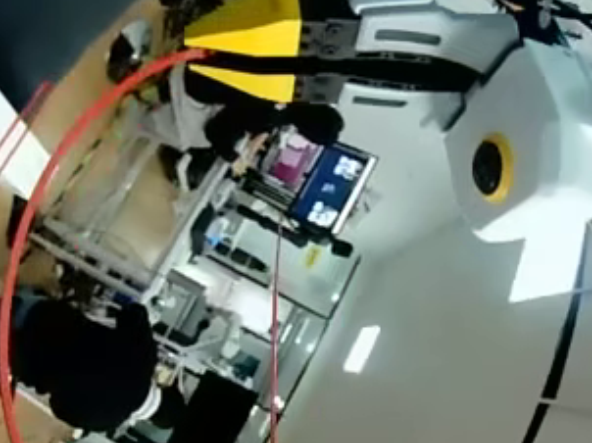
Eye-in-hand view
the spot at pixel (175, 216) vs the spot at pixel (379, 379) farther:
The spot at pixel (175, 216).
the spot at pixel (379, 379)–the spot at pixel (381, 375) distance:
4 cm.
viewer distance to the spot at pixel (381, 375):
379 cm.
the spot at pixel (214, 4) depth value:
246 cm.
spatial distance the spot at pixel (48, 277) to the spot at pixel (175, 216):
222 cm.
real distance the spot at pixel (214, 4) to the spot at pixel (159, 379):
234 cm.
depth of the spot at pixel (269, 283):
612 cm.
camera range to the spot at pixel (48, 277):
218 cm.
